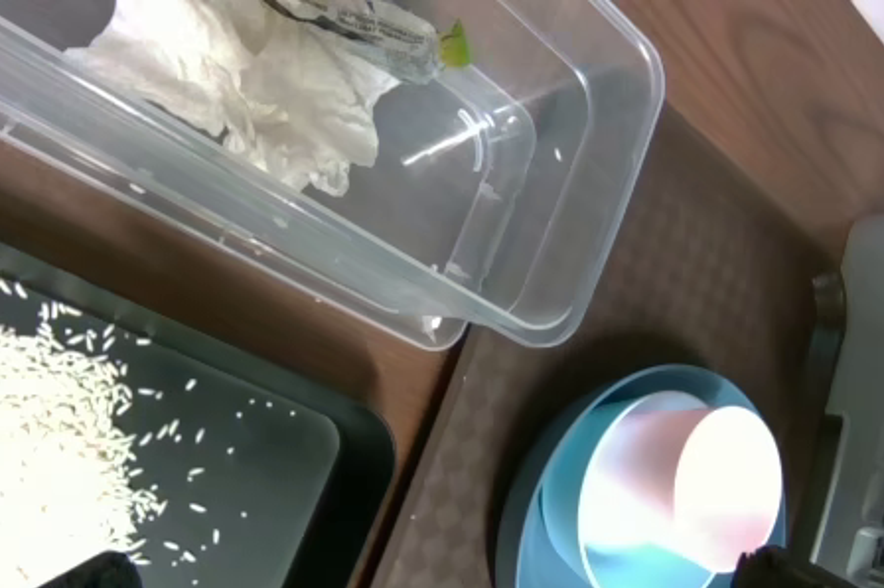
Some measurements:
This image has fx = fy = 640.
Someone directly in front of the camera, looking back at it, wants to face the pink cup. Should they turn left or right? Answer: left
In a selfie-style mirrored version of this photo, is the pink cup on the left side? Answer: yes
